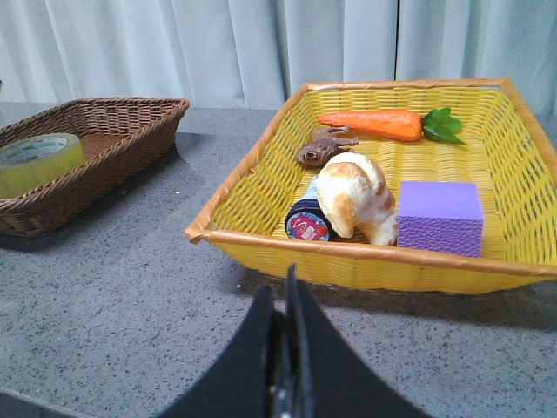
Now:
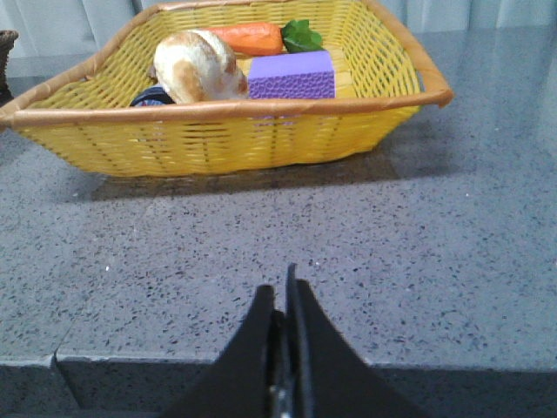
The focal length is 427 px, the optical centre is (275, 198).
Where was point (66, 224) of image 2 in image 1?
[234, 319]
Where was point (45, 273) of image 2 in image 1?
hidden
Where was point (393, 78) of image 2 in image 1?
[541, 215]
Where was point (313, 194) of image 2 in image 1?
[450, 332]
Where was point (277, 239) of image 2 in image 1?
[415, 382]
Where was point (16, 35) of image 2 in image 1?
[188, 105]
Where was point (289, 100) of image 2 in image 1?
[440, 254]
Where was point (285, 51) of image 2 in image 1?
[423, 140]
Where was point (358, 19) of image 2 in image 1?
[503, 116]
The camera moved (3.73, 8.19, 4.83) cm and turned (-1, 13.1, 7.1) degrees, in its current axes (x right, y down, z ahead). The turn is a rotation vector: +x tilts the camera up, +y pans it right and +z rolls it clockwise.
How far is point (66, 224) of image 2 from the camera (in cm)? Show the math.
In image 1: (234, 319)
Lens distortion: small
Corrected for the turn = (234, 319) rotated by (1, -13.1, -7.1) degrees = (148, 327)
Shift in y = 327 - 224 = 103 px
Pixels from centre = 327 - 198 = 129 px
Depth = (focal length * move down - pixels from centre * move ahead) / shift = (427 * 8.19 - 129 * 4.83) / 103 = (3497.13 - 623.07) / 103 = 2874.06 / 103 = 27.9 cm
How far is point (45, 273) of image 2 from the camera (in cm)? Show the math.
In image 1: hidden, so can't triangulate
Depth ≈ 24.2 cm
